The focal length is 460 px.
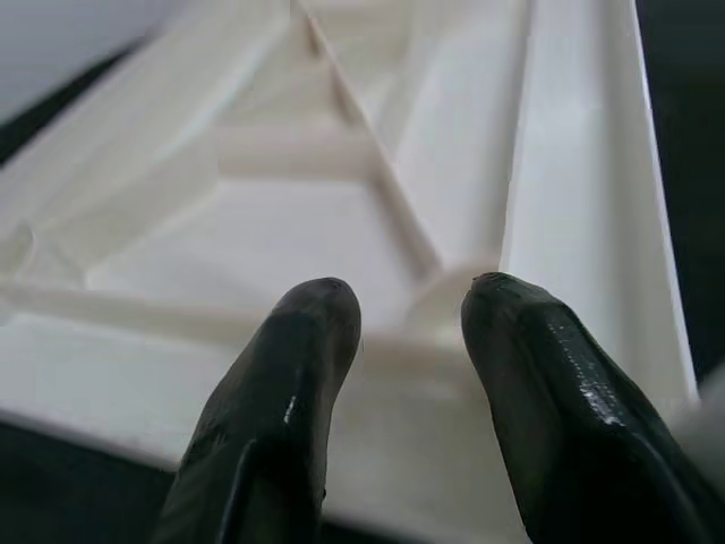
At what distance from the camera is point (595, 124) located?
169 mm

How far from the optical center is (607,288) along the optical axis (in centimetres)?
12.5

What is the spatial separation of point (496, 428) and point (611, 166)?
11.4cm

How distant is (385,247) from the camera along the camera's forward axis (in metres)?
0.155

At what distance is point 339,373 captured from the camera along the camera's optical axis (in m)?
0.077

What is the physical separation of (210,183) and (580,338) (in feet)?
0.588

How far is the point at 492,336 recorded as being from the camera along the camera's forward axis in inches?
3.13

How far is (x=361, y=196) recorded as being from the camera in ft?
0.583

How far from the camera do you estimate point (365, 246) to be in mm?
159

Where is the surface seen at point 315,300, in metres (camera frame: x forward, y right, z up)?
(0.077, -0.008, -0.005)

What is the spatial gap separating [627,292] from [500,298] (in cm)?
6.3

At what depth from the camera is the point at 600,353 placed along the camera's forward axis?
6.5 cm

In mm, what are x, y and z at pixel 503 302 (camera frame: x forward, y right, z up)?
(76, 23, -5)

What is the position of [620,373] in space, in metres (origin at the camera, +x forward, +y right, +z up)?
(0.062, 0.035, -0.014)

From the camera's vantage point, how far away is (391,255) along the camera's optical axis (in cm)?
15.2

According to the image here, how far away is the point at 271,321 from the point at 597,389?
0.048m
